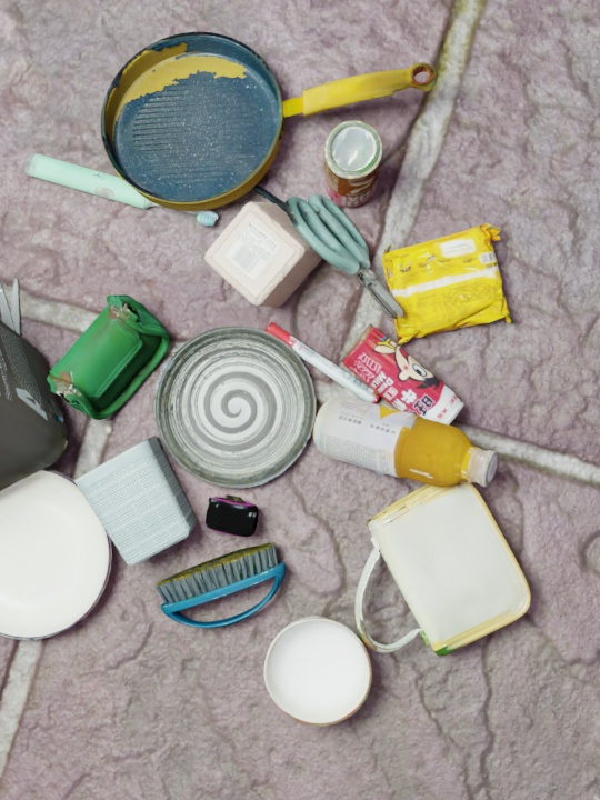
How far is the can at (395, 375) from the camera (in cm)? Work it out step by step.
Edges: (356, 344), (452, 422)
Physical span parallel to the image plane ≈ 13.2 cm
Apparent span = sqrt((452 - 356)^2 + (422 - 344)^2) = 124 px
Focal length ≈ 1020 px
Depth = focal length * physical span / apparent span = 1020 * 13.2 / 124 = 108.6 cm
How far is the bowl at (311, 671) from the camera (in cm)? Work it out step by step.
Edges: (263, 672), (373, 672)
Physical span parallel to the image plane ≈ 11.8 cm
Apparent span = 373 - 263 = 110 px
Depth = focal length * physical span / apparent span = 1020 * 11.8 / 110 = 109.4 cm
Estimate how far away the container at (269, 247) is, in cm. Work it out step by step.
Edges: (228, 223), (299, 286)
Physical span parallel to the image plane ≈ 10.0 cm
Apparent span = sqrt((299 - 228)^2 + (286 - 223)^2) = 95 px
Depth = focal length * physical span / apparent span = 1020 * 10.0 / 95 = 107.4 cm
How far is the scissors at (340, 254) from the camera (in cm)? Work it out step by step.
Edges: (289, 198), (404, 314)
Physical span parallel to the image plane ≈ 17.0 cm
Apparent span = sqrt((404 - 289)^2 + (314 - 198)^2) = 163 px
Depth = focal length * physical span / apparent span = 1020 * 17.0 / 163 = 106.4 cm
